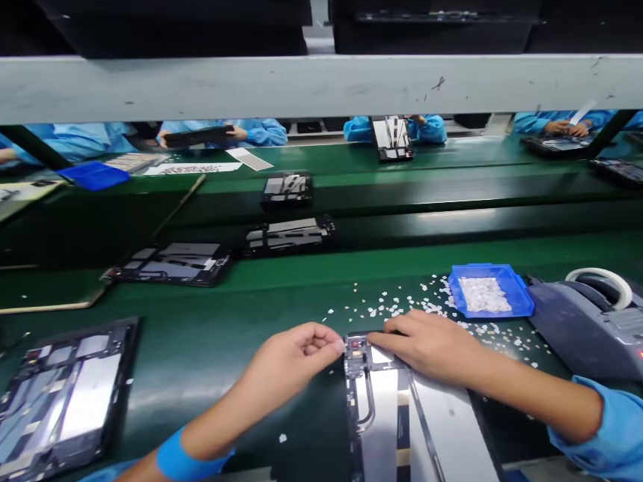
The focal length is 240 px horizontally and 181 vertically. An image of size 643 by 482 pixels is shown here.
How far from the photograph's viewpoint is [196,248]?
68.0 cm

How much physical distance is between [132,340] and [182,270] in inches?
7.54

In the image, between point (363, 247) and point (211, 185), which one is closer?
point (363, 247)

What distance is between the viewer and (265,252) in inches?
25.15

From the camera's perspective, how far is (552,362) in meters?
0.319

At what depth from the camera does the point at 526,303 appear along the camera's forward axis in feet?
1.193

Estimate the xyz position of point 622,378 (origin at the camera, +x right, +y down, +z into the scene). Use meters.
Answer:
(0.490, 0.298, 0.276)

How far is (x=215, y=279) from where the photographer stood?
584mm

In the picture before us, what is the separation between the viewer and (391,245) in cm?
60.3

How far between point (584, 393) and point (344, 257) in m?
0.484

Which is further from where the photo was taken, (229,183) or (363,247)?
(229,183)

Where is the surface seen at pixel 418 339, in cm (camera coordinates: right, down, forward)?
(10.9, 14.9, 24.6)

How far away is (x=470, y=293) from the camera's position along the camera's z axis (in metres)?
0.445

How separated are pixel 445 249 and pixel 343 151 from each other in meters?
0.929

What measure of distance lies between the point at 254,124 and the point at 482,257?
1330 mm

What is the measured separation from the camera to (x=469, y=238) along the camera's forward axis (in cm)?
57.2

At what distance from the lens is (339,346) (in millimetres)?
280

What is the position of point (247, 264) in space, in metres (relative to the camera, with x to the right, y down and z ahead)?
(-0.168, 0.077, 0.611)

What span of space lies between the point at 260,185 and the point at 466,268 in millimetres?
758

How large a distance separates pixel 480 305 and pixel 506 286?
84 mm
